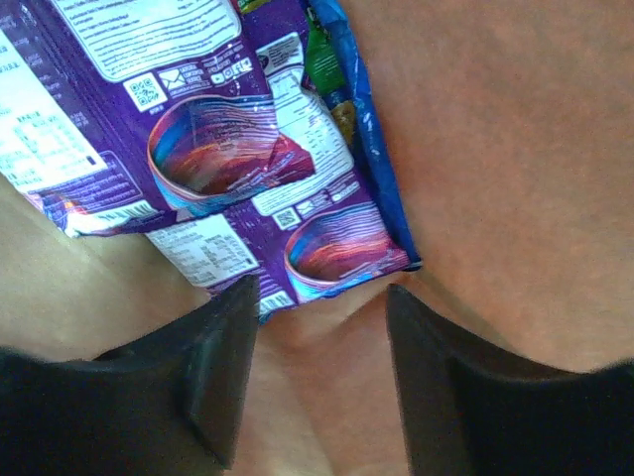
Prompt: Find the depth of pixel x=386, y=399.
Response: 211 millimeters or so.

Prompt: hey which is further back, pixel x=570, y=238 or pixel x=181, y=298
Response: Pixel x=181, y=298, I'd say.

Prompt: Give the depth of pixel x=330, y=50 relative to the camera.
Response: About 185 millimeters.

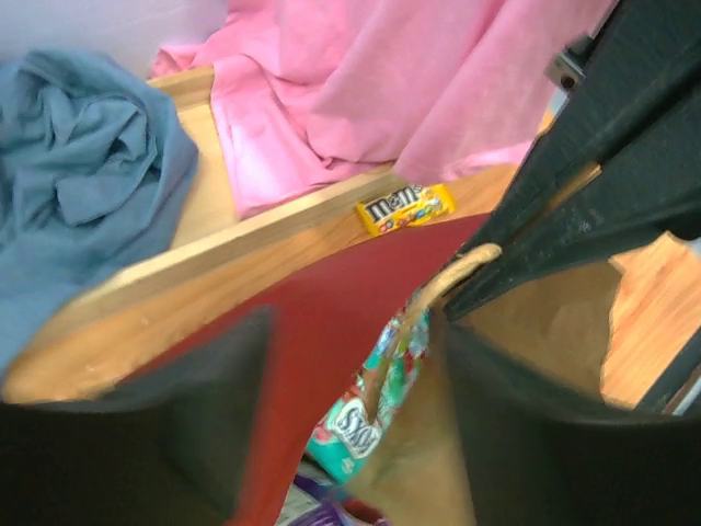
Prompt: Find the depth of pixel x=509, y=118.
Response: 347 millimeters or so.

Prompt: hey which is further back, pixel x=207, y=386 or pixel x=440, y=418
Response: Pixel x=440, y=418, I'd say.

Prompt: Give the depth of pixel x=501, y=96 relative to the camera.
Response: About 325 millimeters.

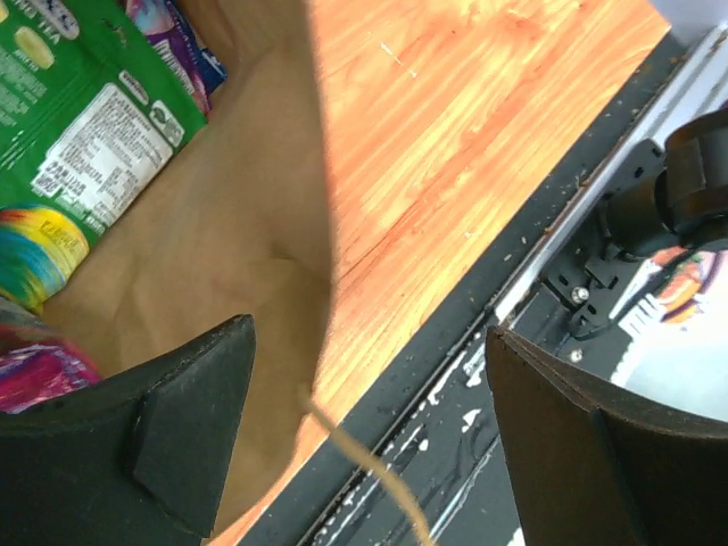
Prompt: Find the depth of pixel x=446, y=134.
Response: 380 millimeters or so.

Prompt: hey which is further back, pixel x=386, y=256 or pixel x=118, y=143
Response: Pixel x=386, y=256, I'd say.

Prompt: Give the depth of pixel x=540, y=272 relative to the camera.
Response: About 378 millimeters.

